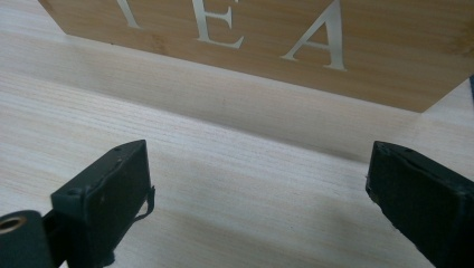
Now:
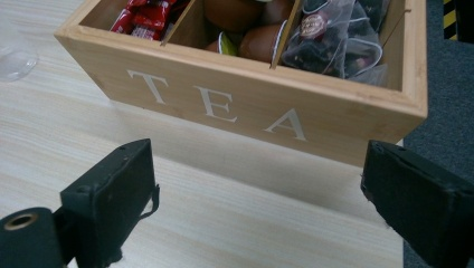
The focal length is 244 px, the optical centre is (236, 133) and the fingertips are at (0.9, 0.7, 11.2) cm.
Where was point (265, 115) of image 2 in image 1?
[287, 25]
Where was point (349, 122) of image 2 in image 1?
[430, 15]
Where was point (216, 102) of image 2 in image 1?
[213, 9]
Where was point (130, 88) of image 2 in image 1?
[90, 5]
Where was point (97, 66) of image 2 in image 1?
out of view
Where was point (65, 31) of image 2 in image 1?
out of view
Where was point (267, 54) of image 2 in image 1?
out of view
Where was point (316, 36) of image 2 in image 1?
out of view
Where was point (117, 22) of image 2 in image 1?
out of view
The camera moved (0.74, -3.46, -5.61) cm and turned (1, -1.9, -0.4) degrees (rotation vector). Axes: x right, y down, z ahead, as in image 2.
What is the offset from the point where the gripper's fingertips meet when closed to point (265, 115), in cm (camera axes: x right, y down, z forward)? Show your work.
In image 1: (287, 25)
Lens distortion: small
Corrected for the turn = (287, 25) rotated by (-1, 1.9, 0.4) degrees = (296, 30)
Parallax in y = 30 − 115 = -85 px
Pixels from centre = 30 − 133 = -103 px
Depth = (focal length × move down − pixels from centre × move ahead) / parallax = (244 × (-3.46) − (-103) × (-5.61)) / (-85) = (-844.24 − 577.83) / (-85) = -1422.07 / (-85) = 16.7 cm
Right of the camera = (x − centre x) × depth / focal length = (265 − 236) × 16.7 / 244 = 2.0 cm
Down from the camera = (y − centre y) × depth / focal length = (115 − 133) × 16.7 / 244 = -1.2 cm
Offset = (right, down, depth) − fingertips = (2.0, -1.2, 16.7) − (0.9, 0.7, 11.2) = (1.1, -1.9, 5.5) cm
Would closing now pinch that exact spot? no
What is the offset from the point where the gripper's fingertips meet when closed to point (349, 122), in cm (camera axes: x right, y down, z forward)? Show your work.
In image 1: (430, 15)
Lens distortion: small
Corrected for the turn = (430, 15) rotated by (-1, 1.9, 0.4) degrees = (443, 18)
Parallax in y = 18 − 122 = -104 px
Pixels from centre = 18 − 133 = -115 px
Depth = (focal length × move down − pixels from centre × move ahead) / parallax = (244 × (-3.46) − (-115) × (-5.61)) / (-104) = (-844.24 − 645.15) / (-104) = -1489.39 / (-104) = 14.3 cm
Right of the camera = (x − centre x) × depth / focal length = (349 − 236) × 14.3 / 244 = 6.6 cm
Down from the camera = (y − centre y) × depth / focal length = (122 − 133) × 14.3 / 244 = -0.6 cm
Offset = (right, down, depth) − fingertips = (6.6, -0.6, 14.3) − (0.9, 0.7, 11.2) = (5.7, -1.3, 3.1) cm
Would closing now pinch that exact spot? no
